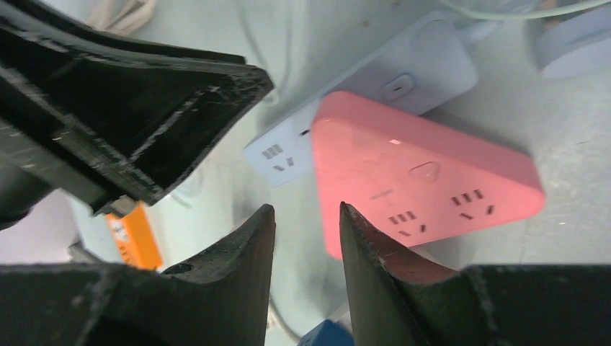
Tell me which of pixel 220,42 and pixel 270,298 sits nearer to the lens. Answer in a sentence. Weighing pixel 220,42 against pixel 270,298 for camera distance, the nearer is pixel 220,42.
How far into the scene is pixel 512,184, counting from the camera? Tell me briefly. The camera's distance to pixel 512,184 comes out to 16.5 centimetres.
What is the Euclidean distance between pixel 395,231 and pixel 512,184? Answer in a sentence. Pixel 512,184 lies at a distance from pixel 395,231 of about 7.6 centimetres.
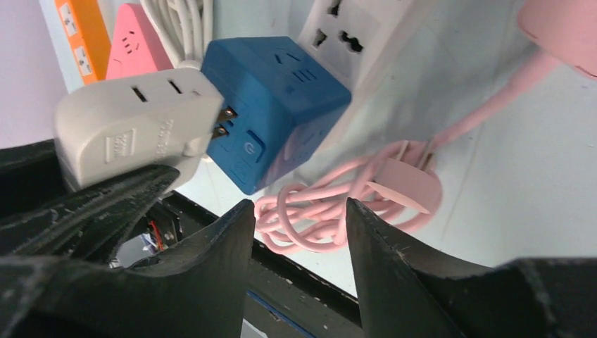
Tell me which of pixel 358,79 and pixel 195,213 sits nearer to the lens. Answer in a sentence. Weighing pixel 358,79 against pixel 195,213 for camera distance, the nearer is pixel 358,79.
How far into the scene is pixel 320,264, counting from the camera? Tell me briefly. The camera's distance to pixel 320,264 comes out to 28.8 centimetres.
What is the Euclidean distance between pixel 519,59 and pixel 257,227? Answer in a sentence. Pixel 257,227 lies at a distance from pixel 519,59 of about 21.4 centimetres.
